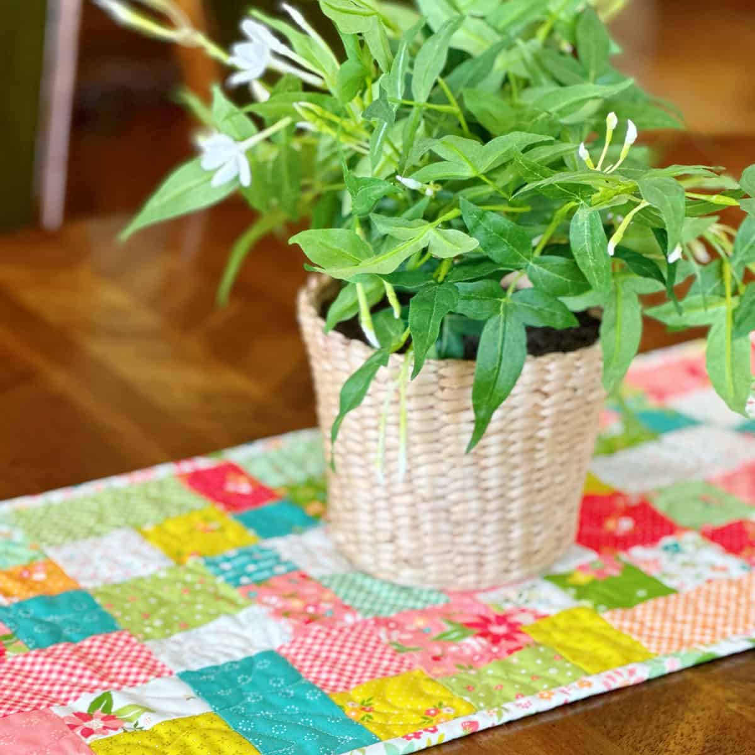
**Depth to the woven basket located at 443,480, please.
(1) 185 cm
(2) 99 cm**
(2)

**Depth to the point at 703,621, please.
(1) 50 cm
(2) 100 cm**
(2)

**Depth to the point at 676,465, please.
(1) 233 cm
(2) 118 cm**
(2)

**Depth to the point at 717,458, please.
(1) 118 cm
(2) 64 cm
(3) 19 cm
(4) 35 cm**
(1)

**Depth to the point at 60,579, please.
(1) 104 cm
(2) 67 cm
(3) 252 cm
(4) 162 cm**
(1)

